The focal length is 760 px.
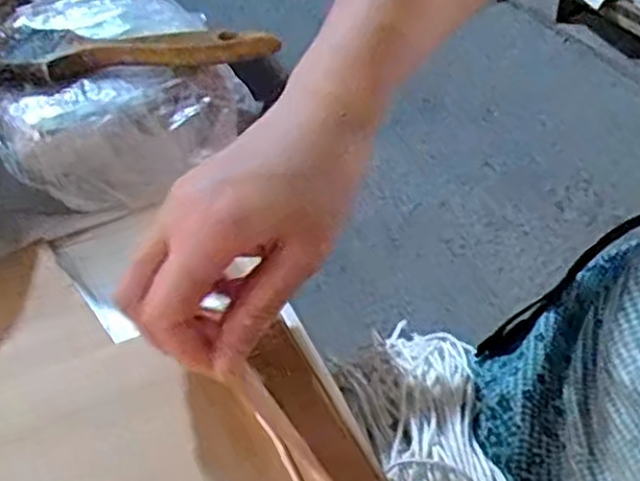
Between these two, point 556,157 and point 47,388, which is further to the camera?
point 556,157

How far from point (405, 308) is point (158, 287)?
93.6 centimetres

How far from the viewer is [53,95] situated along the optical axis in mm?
382

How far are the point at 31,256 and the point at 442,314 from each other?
872mm

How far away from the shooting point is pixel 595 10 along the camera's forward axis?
1.587 m

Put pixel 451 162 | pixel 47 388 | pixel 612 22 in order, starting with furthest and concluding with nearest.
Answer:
pixel 612 22
pixel 451 162
pixel 47 388

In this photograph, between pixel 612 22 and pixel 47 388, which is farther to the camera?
pixel 612 22

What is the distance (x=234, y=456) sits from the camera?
1.023 feet

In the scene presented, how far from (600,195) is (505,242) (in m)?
0.227

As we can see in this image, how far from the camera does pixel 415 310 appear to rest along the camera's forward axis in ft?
3.880

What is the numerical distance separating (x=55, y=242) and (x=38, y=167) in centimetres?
4.2

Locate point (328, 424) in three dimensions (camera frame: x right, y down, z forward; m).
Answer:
(0.004, 0.079, 0.327)

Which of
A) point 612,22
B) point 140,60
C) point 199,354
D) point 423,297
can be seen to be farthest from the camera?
point 612,22

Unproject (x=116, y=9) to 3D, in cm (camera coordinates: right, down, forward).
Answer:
(-12.1, -13.7, 44.7)

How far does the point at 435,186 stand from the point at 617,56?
19.92 inches

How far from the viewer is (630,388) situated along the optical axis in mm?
308

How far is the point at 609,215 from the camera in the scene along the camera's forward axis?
4.268ft

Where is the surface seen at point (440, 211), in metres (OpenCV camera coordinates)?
(0.218, -0.052, 1.382)

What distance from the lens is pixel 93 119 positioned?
378 mm

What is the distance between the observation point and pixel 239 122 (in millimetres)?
393

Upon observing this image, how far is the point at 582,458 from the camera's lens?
0.323 metres

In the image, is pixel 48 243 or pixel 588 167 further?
pixel 588 167

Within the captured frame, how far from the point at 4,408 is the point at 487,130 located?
1.258 m
